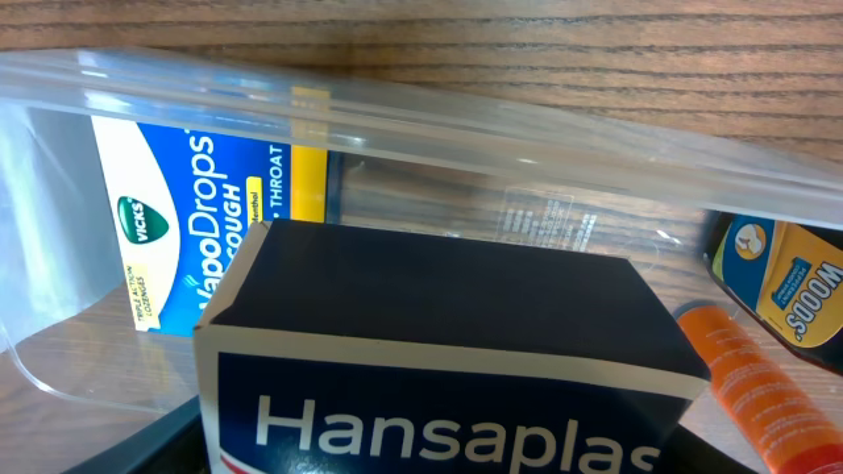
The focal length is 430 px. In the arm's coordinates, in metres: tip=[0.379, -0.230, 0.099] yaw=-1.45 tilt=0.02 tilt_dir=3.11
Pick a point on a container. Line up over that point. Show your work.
Container: at (469, 166)
Spot straight below the gripper: (422, 206)
Offset right in the picture ~ 0.019 m
Offset up in the picture ~ 0.019 m
Picture right, in the arm's axes = (cos(yaw), sin(yaw)) = (cos(-1.45), sin(-1.45)) = (0.121, -0.993)
Picture up, in the arm's axes = (-sin(yaw), cos(yaw)) = (0.993, 0.121)
Move = offset right * picture right + offset up * picture up = 0.019 * (0.121, -0.993) + 0.019 * (0.993, 0.121) = (0.021, -0.017) m
Goal = tip + move = (0.379, -0.230) + (0.021, -0.017) = (0.400, -0.247) m
Length of the move = sqrt(0.021**2 + (-0.017)**2) = 0.027 m
Lined up to begin with (within 0.02 m)? 0.027 >= 0.02, so no
